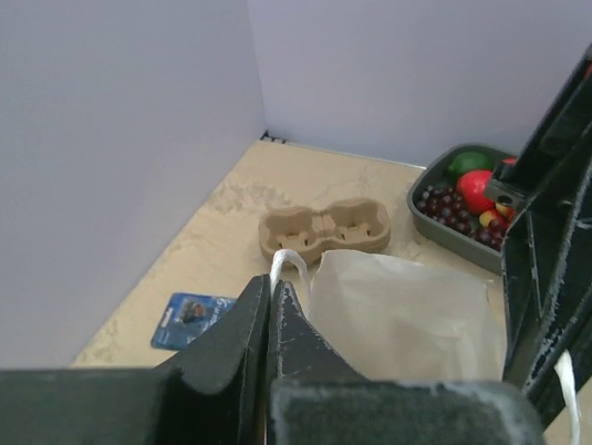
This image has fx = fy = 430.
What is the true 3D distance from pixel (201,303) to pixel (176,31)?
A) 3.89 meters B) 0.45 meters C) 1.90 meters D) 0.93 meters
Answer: B
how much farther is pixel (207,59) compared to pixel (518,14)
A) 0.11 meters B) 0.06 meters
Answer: A
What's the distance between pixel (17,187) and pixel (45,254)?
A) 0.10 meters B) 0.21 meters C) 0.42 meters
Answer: A
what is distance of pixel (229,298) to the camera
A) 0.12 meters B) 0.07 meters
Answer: A
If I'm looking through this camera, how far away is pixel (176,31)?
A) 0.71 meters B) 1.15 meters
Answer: A
